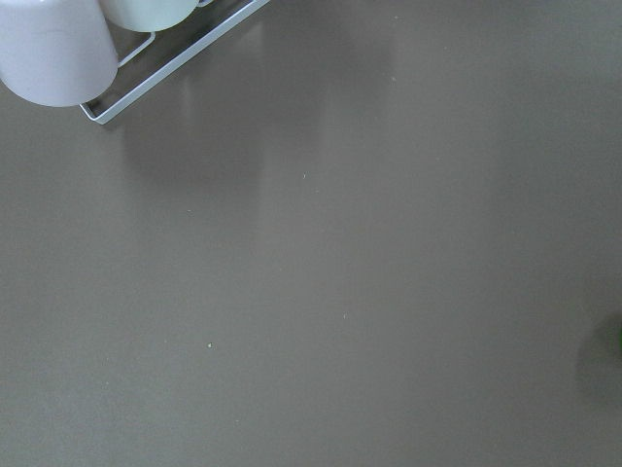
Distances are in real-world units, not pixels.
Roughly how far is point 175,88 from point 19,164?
0.15 metres

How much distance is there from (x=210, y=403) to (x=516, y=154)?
1.098 ft

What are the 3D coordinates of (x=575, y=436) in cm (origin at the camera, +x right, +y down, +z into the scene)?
(22.3, 16.9, 38.0)

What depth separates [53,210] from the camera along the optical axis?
39.0 centimetres

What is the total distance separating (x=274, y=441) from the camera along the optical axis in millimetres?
385

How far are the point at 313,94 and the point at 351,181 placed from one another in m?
0.08

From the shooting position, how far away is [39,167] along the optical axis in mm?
390

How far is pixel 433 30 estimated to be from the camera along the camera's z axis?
1.253ft

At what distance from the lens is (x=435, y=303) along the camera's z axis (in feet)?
1.25

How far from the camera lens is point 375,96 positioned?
1.257 ft

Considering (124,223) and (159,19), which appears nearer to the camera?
(159,19)

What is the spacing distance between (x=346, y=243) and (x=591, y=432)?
0.26 meters

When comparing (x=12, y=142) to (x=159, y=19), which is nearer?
(x=159, y=19)

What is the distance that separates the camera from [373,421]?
384mm

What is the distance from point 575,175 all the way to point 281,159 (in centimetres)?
24.8

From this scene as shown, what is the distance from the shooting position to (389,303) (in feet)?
1.26

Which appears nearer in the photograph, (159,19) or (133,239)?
(159,19)

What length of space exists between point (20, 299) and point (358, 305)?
291 mm

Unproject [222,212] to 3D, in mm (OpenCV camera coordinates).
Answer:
(-76, -20, 387)

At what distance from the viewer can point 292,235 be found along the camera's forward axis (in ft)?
1.26

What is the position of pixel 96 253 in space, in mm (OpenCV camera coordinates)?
(-185, 15, 389)
